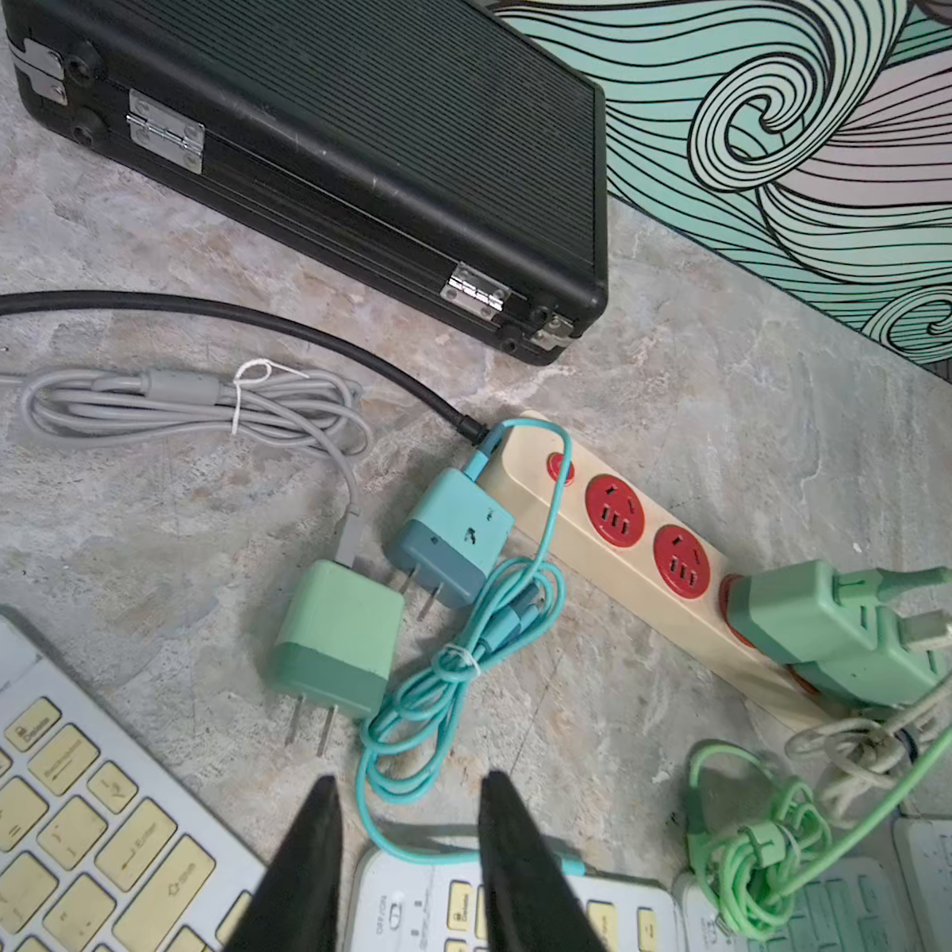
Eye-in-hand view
<question>Does the part of the yellow keyboard seen at (37,844) lie within pixel columns 0 to width / 2?
A. no B. yes</question>
<answer>B.</answer>
<question>In an image editor, if I drag the power strip seen at (619,540) horizontally until it overlaps the gripper, which direction, left or right, do I drag?
A. right B. left</question>
<answer>B.</answer>
